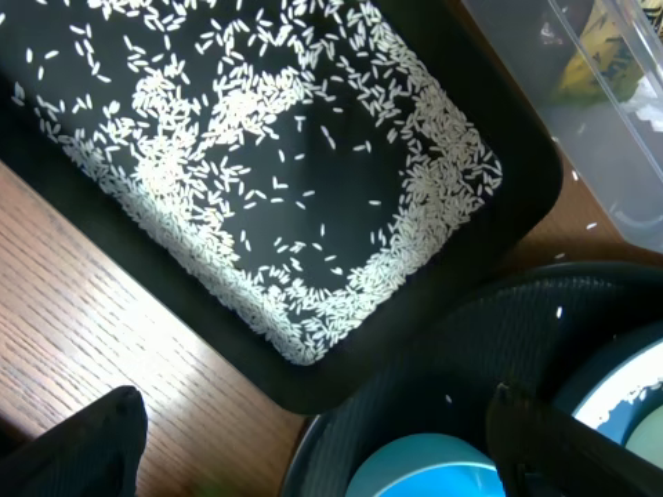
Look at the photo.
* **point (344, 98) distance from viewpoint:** 235 mm
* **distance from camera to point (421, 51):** 235 mm
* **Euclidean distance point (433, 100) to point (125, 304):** 202 mm
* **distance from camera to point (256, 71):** 226 mm
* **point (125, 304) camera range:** 246 mm
